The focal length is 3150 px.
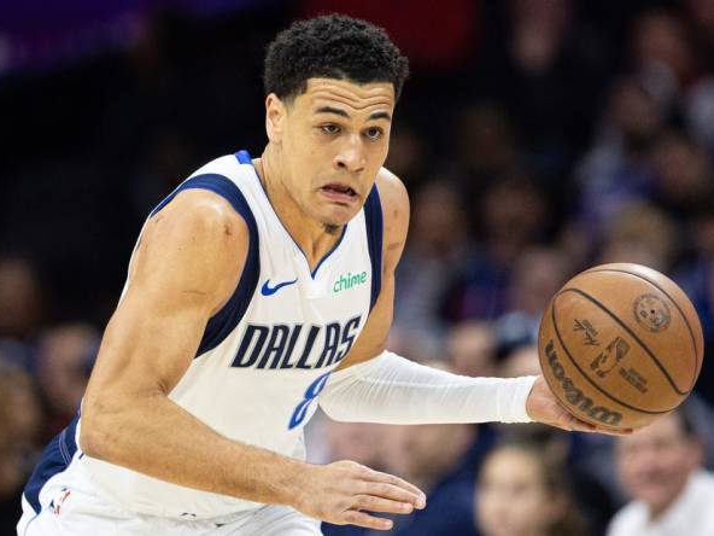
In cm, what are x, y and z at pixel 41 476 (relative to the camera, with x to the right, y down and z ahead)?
(-99, 65, 986)

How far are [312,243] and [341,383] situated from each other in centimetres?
125

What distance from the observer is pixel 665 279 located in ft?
32.8

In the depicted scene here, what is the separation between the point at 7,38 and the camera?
2251cm

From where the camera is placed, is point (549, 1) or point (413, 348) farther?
point (549, 1)

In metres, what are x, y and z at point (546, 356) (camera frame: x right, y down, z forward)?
(0.59, 0.28, 9.85)

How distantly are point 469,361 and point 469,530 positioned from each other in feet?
7.76

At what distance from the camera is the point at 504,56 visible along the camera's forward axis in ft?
72.1

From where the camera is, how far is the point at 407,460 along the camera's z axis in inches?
582

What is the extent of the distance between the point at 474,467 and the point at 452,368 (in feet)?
5.68

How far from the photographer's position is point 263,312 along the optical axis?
9.08m

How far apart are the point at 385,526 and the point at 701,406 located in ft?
26.7

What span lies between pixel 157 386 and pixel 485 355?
27.1ft

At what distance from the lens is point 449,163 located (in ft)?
72.0

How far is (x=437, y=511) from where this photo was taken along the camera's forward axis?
14.4 metres

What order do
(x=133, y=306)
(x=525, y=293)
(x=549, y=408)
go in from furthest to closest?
(x=525, y=293) → (x=549, y=408) → (x=133, y=306)

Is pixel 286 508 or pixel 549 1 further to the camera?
pixel 549 1

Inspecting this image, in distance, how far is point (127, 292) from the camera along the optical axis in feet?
28.3

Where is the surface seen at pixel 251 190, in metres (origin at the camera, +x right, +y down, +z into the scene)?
(-0.31, -0.23, 9.21)

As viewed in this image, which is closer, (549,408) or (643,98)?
(549,408)

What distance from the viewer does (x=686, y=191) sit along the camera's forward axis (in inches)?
762

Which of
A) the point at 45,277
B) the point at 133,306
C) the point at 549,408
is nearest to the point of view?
the point at 133,306

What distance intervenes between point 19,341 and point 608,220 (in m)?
4.55
